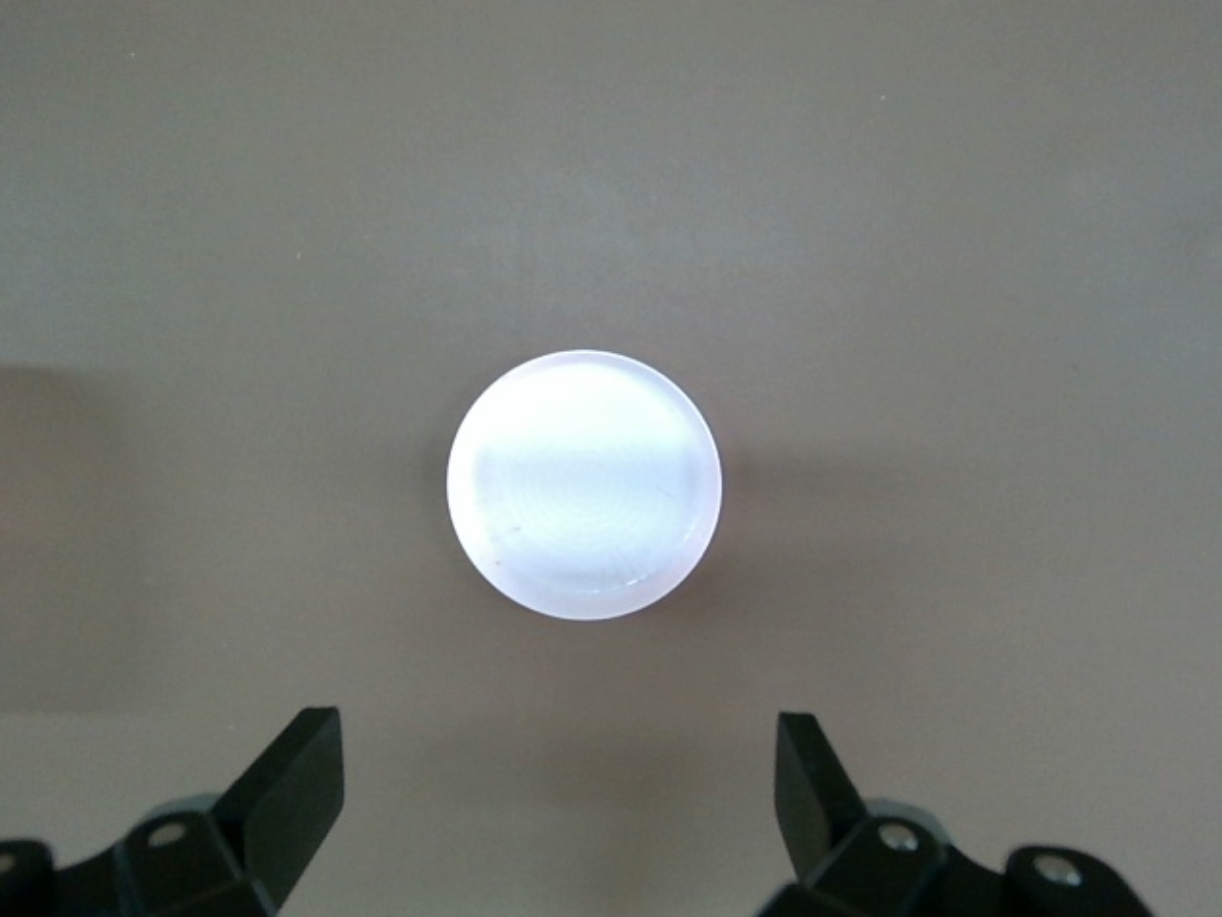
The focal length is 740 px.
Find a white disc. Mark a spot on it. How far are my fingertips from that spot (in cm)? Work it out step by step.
Where the fingertips would meet: at (567, 730), depth: about 16.4 cm
White disc: at (583, 482), depth: about 51.2 cm
Ahead = object depth - fingertip depth = 51.2 - 16.4 = 34.8 cm
Right of the fingertips: about -1.2 cm
Down from the fingertips: about -4.5 cm
Straight-line distance = sqrt(ahead^2 + right^2 + down^2) = sqrt(34.8^2 + (-1.2)^2 + (-4.5)^2) = 35.1 cm
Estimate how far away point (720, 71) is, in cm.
47.5
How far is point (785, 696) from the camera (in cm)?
53.9
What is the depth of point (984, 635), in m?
0.530
